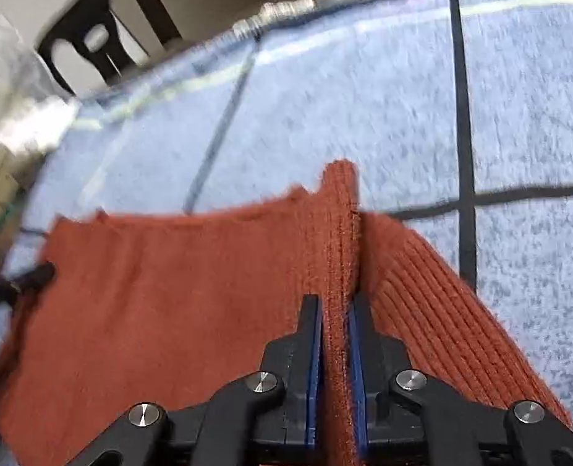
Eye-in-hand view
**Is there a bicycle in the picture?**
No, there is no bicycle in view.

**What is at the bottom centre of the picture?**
It is a pair of black gripper fingers with silver screws.

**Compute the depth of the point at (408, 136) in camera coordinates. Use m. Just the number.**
0.168

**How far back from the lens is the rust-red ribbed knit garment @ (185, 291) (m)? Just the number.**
0.182

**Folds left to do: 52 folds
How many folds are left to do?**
52 folds

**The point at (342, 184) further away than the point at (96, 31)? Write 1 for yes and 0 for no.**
0

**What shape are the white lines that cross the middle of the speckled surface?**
The lines there are black, and straight.

